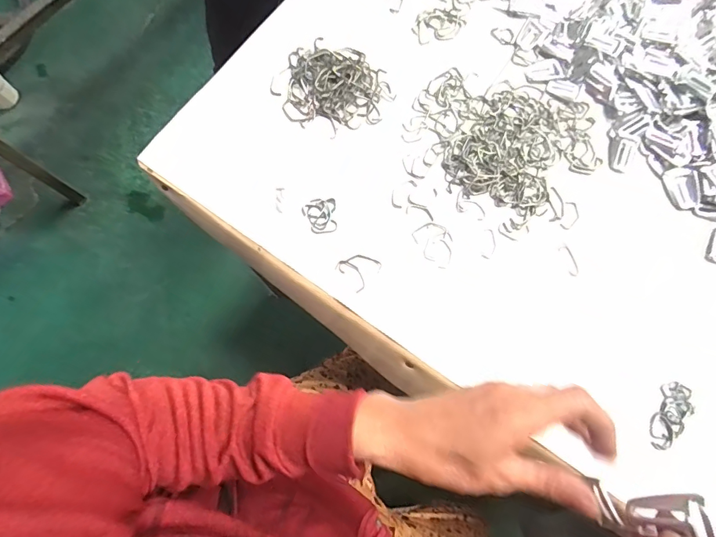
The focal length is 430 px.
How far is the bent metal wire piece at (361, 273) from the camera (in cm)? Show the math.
Endpoints: (379, 262), (354, 292)
Real span ≈ 4.0 cm
Span in the image = √((379 - 354)² + (292 - 262)²) = 39 px
Distance from the camera = focal length · real span / span in the image = 430 · 4.0 / 39 = 44.1 cm
